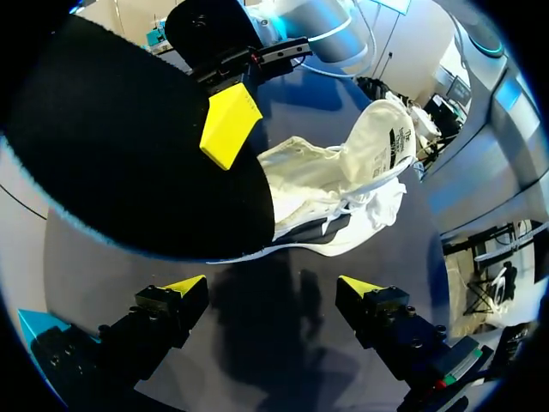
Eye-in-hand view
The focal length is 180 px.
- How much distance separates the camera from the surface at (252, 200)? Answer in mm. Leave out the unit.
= 98
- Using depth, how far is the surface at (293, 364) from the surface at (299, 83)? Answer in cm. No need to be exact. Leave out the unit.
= 55
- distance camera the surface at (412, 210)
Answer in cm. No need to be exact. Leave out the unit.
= 26
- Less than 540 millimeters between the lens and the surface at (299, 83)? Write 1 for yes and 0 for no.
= 1
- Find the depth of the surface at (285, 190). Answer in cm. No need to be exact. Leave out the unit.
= 21
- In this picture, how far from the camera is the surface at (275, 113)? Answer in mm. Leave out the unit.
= 316
